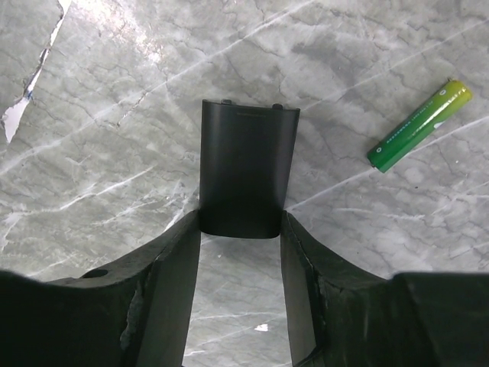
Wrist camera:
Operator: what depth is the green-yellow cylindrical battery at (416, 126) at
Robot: About 0.119 m.
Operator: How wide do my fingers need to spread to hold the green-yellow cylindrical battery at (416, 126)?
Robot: About 0.010 m.
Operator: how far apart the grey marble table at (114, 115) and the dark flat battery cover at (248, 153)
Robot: About 0.058 m.
